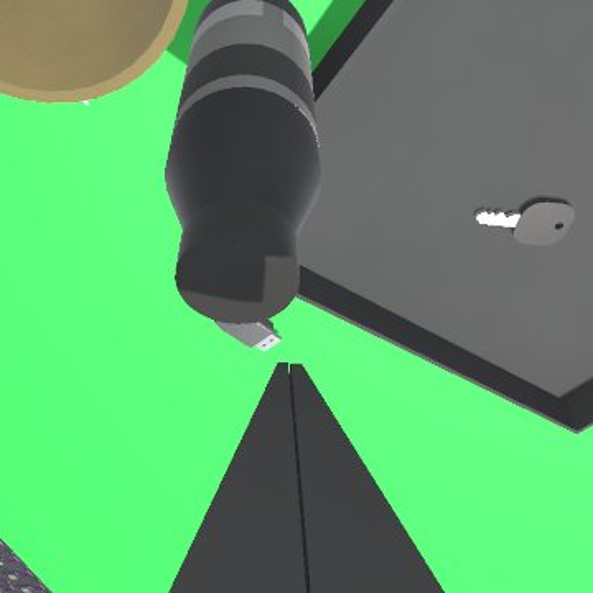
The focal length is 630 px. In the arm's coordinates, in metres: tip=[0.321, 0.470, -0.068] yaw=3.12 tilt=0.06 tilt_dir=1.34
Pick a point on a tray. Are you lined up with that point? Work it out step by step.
Tray: at (554, 127)
Where the gripper would land: (286, 305)
Offset right in the image ≈ 0.118 m
Offset up in the image ≈ -0.022 m (as if seen from straight overhead; perspective puts the point's pixel above the landing spot)
Image right, in the arm's axes = (cos(yaw), sin(yaw)) = (cos(3.12), sin(3.12)) = (-1.000, 0.022)
Image up, in the arm's axes = (-sin(yaw), cos(yaw)) = (-0.022, -1.000)
Move = offset right × image right + offset up × image up = 0.118 × (-1.000, 0.022) + (-0.022) × (-0.022, -1.000) = (-0.118, 0.025) m
New position = tip + move = (0.321, 0.470) + (-0.118, 0.025) = (0.203, 0.495) m
Distance to move = √((-0.118)² + 0.025²) = 0.121 m
Lined up (within 0.02 m)? 0.121 ≥ 0.02, so no
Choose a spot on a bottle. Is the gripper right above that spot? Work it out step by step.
Bottle: at (244, 160)
Where the gripper would land: (286, 305)
Offset right in the image ≈ -0.012 m
Offset up in the image ≈ 0.025 m
Image right, in the arm's axes = (cos(yaw), sin(yaw)) = (cos(3.12), sin(3.12)) = (-1.000, 0.022)
Image up, in the arm's axes = (-sin(yaw), cos(yaw)) = (-0.022, -1.000)
Move = offset right × image right + offset up × image up = -0.012 × (-1.000, 0.022) + 0.025 × (-0.022, -1.000) = (0.011, -0.025) m
New position = tip + move = (0.321, 0.470) + (0.011, -0.025) = (0.332, 0.445) m
Distance to move = √(0.011² + (-0.025)²) = 0.027 m
Lined up (within 0.02 m)? 0.027 ≥ 0.02, so no
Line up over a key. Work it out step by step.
Key: at (534, 221)
Where the gripper would land: (286, 305)
Offset right in the image ≈ 0.124 m
Offset up in the image ≈ -0.069 m (as if seen from straight overhead; perspective puts the point's pixel above the landing spot)
Image right, in the arm's axes = (cos(yaw), sin(yaw)) = (cos(3.12), sin(3.12)) = (-1.000, 0.022)
Image up, in the arm's axes = (-sin(yaw), cos(yaw)) = (-0.022, -1.000)
Move = offset right × image right + offset up × image up = 0.124 × (-1.000, 0.022) + (-0.069) × (-0.022, -1.000) = (-0.122, 0.072) m
New position = tip + move = (0.321, 0.470) + (-0.122, 0.072) = (0.199, 0.542) m
Distance to move = √((-0.122)² + 0.072²) = 0.142 m
Lined up before moving (within 0.02 m)? 0.142 ≥ 0.02, so no
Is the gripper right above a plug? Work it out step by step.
Plug: at (252, 333)
Where the gripper would land: (286, 305)
Offset right in the image ≈ -0.008 m
Offset up in the image ≈ -0.151 m
Image right, in the arm's axes = (cos(yaw), sin(yaw)) = (cos(3.12), sin(3.12)) = (-1.000, 0.022)
Image up, in the arm's axes = (-sin(yaw), cos(yaw)) = (-0.022, -1.000)
Move = offset right × image right + offset up × image up = -0.008 × (-1.000, 0.022) + (-0.151) × (-0.022, -1.000) = (0.011, 0.151) m
New position = tip + move = (0.321, 0.470) + (0.011, 0.151) = (0.332, 0.621) m
Distance to move = √(0.011² + 0.151²) = 0.151 m
Lined up (within 0.02 m)? 0.151 ≥ 0.02, so no
